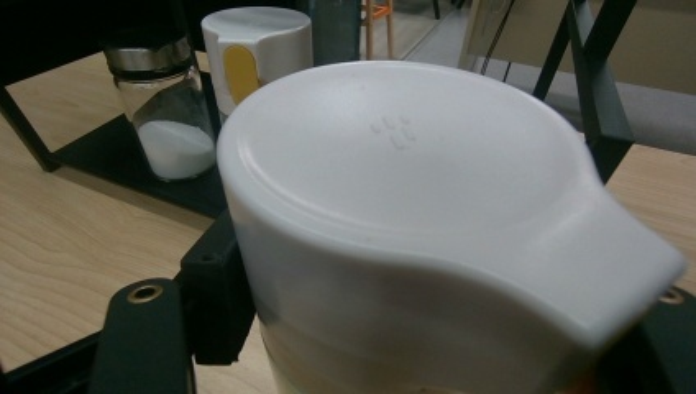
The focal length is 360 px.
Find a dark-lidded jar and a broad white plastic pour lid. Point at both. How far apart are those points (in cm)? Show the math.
Dark-lidded jar: pixel (148, 53), depth ≈ 22.7 cm
Broad white plastic pour lid: pixel (398, 160), depth ≈ 5.2 cm
Offset in the image plane ≈ 16.0 cm
Depth offset = 22.7 - 5.2 = 17.5 cm
Straight-line distance = √(offset in the image plane² + depth offset²) = √(16.0² + 17.5²) = 23.7 cm
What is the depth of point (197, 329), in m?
0.072
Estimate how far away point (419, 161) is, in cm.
5.2
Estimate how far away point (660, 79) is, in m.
1.171
